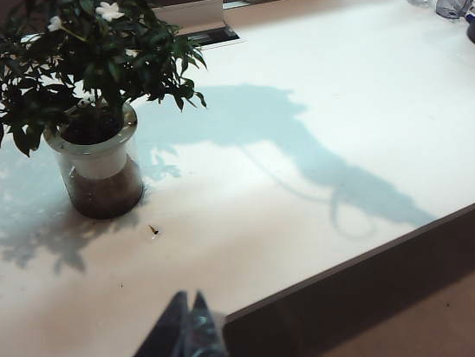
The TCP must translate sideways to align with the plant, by 106 mm left.
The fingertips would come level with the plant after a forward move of 291 mm.
